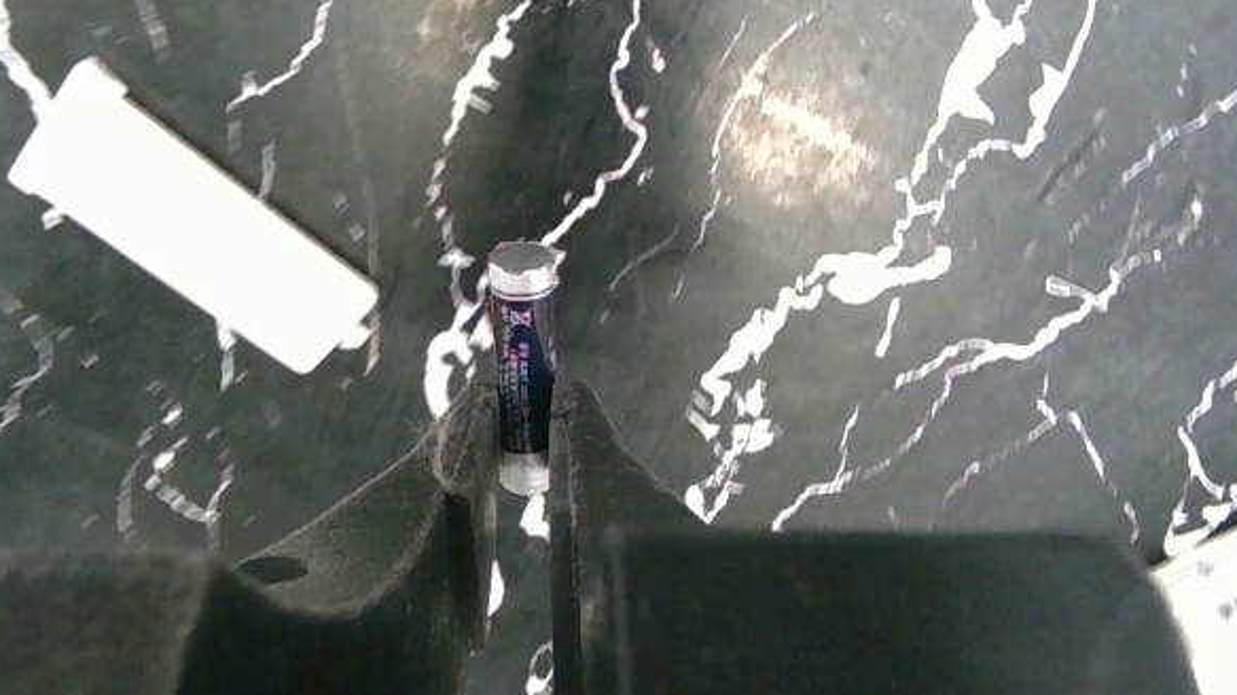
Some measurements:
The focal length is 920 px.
Which one is closer up, the battery at (522, 263) or the longer white bar at (104, 164)?
Answer: battery
How long is the longer white bar at (104, 164) physically (mm)? Digits only.
Answer: 62
Give the 3D distance separating the longer white bar at (104, 164) and the battery at (522, 263). [mm] Digits only.
Answer: 78
